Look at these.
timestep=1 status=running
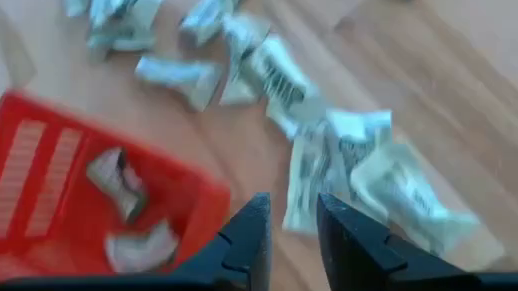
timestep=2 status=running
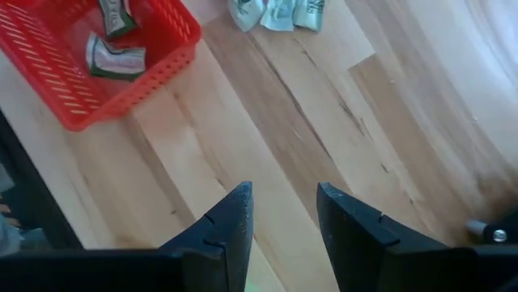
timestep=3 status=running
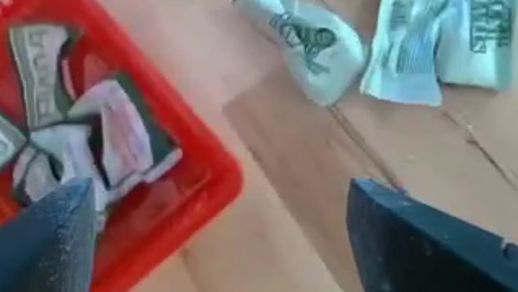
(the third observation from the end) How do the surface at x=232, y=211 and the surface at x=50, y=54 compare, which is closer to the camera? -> surface at x=232, y=211
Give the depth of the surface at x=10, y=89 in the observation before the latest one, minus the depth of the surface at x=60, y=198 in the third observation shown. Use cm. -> 13.3
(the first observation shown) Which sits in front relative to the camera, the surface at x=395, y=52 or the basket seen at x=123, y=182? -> surface at x=395, y=52
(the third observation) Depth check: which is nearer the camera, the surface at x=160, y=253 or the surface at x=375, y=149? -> surface at x=160, y=253
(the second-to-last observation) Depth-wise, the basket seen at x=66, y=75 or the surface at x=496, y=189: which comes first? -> basket seen at x=66, y=75
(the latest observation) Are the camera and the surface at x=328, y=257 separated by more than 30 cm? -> no
